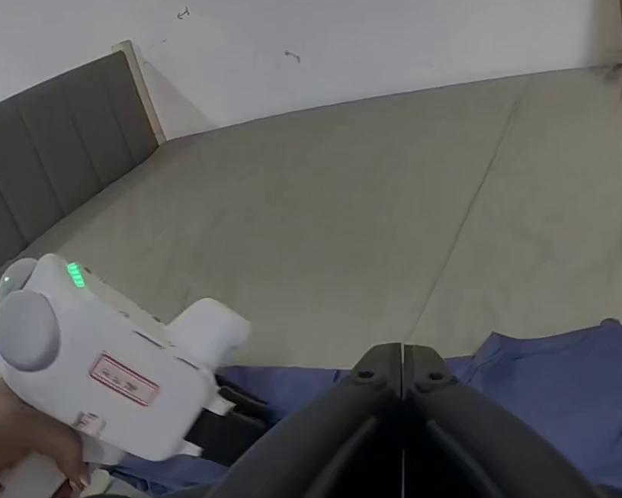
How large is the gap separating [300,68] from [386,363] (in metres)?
1.235

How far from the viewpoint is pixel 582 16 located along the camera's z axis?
840mm

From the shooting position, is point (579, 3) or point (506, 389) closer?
point (506, 389)

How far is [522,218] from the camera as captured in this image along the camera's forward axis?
0.484 metres

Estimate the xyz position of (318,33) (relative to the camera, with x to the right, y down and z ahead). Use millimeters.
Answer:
(4, -601, 1124)

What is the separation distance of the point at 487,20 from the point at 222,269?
2.960 ft

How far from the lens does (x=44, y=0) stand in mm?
1359

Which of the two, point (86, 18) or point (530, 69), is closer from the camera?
point (530, 69)

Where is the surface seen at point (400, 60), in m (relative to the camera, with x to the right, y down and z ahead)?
(0.237, -0.514, 1.091)

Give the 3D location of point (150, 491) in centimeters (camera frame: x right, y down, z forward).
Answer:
(-14.1, 20.5, 32.3)

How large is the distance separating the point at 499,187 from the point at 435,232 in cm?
13.1

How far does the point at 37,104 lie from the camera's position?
1.029m

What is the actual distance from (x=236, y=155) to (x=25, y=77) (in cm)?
135.5

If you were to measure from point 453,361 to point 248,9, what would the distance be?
116.2 cm

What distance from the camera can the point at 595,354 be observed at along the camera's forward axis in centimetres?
28.8

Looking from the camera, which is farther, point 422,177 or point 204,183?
point 204,183

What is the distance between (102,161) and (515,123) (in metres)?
1.162

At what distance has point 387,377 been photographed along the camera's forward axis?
0.311ft

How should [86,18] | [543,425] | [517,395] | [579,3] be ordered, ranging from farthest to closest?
[86,18]
[579,3]
[517,395]
[543,425]

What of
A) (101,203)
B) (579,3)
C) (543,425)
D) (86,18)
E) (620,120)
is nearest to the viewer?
(543,425)

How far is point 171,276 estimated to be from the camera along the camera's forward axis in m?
0.638

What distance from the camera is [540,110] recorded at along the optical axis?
0.740m

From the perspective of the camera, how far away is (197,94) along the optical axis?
1.379 metres
